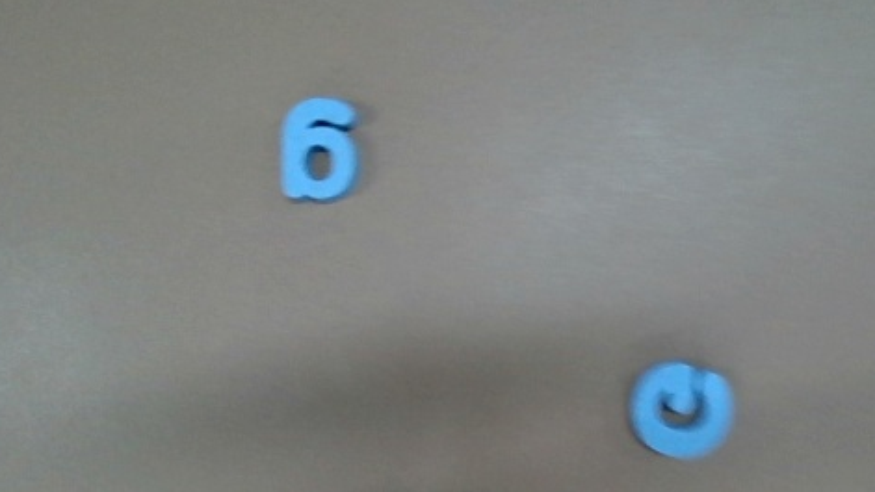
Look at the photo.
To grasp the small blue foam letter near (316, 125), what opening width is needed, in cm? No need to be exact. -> about 2cm
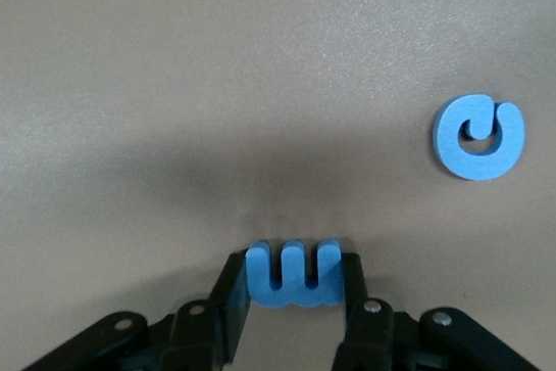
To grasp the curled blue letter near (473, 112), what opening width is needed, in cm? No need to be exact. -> about 3cm
